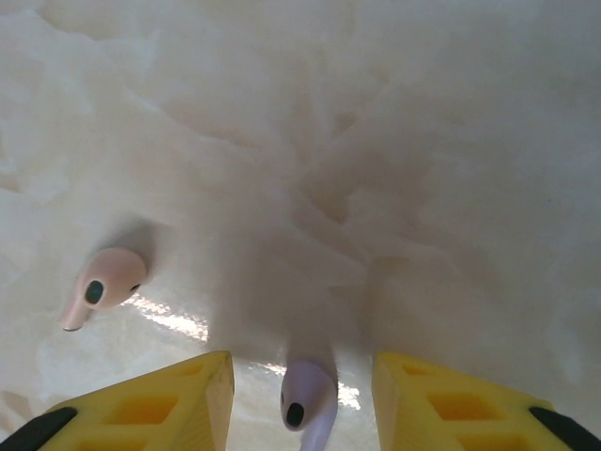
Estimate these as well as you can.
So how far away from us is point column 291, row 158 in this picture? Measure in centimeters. Roughly 8.7 centimeters
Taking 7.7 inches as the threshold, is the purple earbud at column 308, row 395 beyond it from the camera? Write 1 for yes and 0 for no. 0
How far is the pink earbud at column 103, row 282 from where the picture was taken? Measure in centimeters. Roughly 8.3 centimeters
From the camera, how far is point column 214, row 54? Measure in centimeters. Roughly 8.4 centimeters
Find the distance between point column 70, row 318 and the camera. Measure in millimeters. Roughly 100 millimeters
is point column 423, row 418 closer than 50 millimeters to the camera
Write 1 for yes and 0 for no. 0
